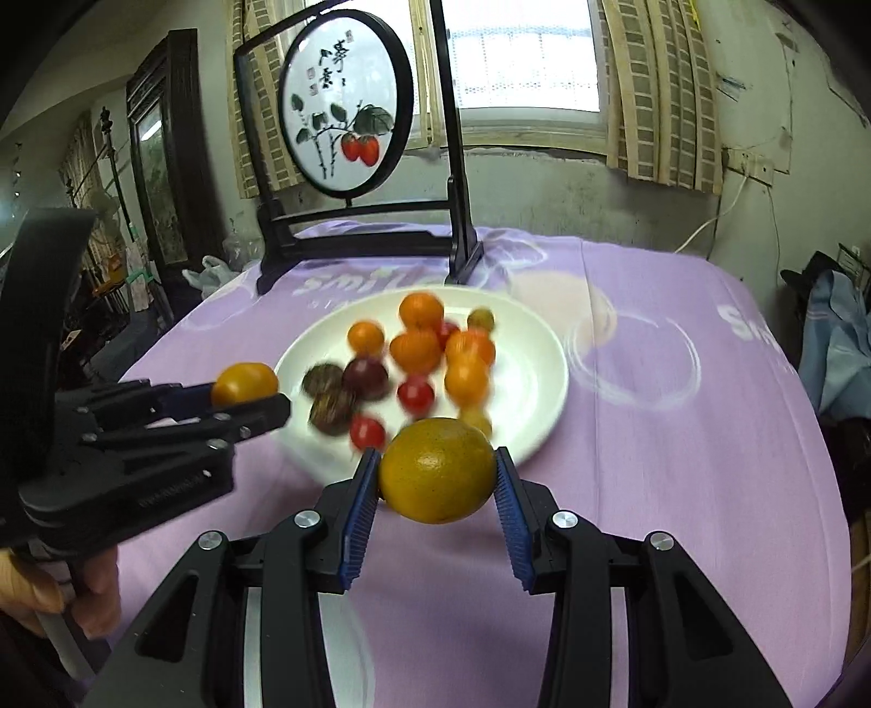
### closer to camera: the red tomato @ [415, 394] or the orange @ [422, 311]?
It looks like the red tomato is nearer.

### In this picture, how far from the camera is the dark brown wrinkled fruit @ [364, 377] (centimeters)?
Depth: 26.6 centimeters.

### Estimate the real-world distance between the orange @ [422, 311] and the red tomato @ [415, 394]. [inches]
It comes to 4.1 inches.

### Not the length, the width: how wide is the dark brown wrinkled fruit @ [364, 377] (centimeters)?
Looks like 3.8 centimeters.

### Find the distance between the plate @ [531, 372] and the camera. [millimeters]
The plate @ [531, 372] sits about 285 millimeters away.

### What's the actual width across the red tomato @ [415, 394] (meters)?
Somewhere near 0.027 meters.

